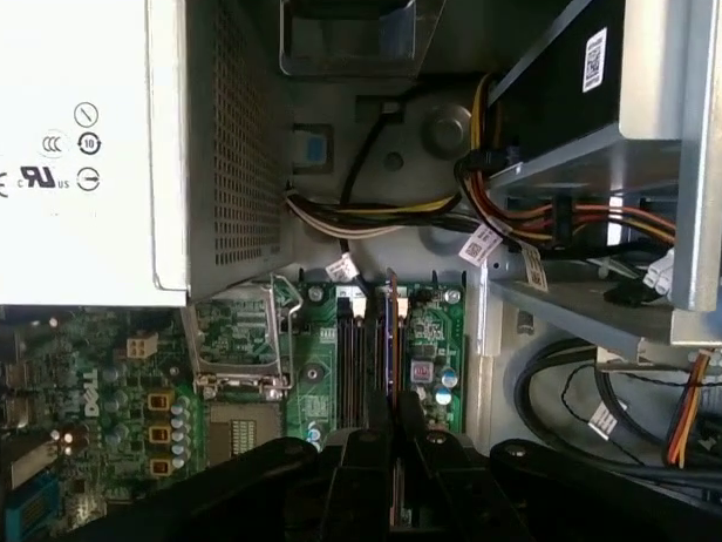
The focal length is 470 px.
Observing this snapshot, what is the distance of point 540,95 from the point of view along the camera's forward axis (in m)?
0.143

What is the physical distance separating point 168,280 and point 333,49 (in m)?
0.061

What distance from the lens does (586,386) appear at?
0.860ft

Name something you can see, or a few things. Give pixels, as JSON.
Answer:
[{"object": "ram", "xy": [390, 333]}]

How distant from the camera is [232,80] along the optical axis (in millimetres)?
132

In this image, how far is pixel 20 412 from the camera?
9.64 inches

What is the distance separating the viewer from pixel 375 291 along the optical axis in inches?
9.66

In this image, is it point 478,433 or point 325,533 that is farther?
point 478,433

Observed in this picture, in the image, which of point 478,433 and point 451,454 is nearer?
point 451,454

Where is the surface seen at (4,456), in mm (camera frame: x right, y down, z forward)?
(-160, 83, 204)

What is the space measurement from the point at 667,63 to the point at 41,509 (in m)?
0.326

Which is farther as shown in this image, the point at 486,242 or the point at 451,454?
the point at 486,242

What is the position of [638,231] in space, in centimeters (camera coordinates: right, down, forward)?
(13.6, -1.9, 22.5)

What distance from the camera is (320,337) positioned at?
0.246 meters

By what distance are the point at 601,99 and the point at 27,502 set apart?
30.4 cm

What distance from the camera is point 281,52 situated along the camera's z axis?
98mm

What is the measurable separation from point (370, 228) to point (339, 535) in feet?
0.589

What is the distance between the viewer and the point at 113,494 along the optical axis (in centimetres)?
25.3
